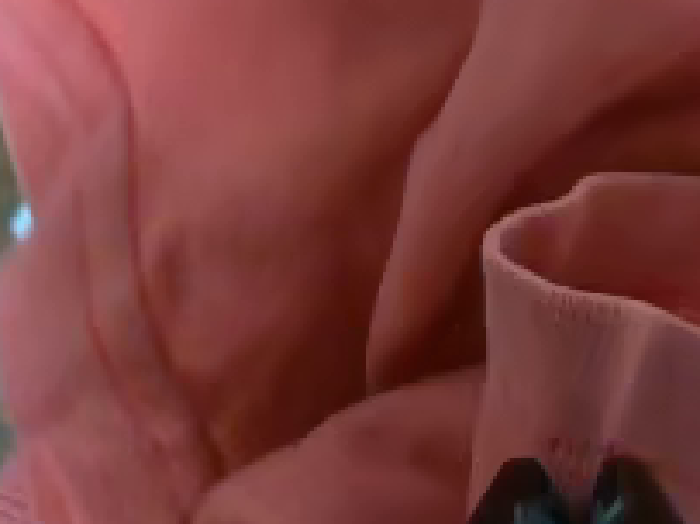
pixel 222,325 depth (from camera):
13.4 cm.
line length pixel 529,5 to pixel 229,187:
4.1 cm.
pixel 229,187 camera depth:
13.4 cm.
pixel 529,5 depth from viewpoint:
12.9 cm.
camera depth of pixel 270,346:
13.4 cm.
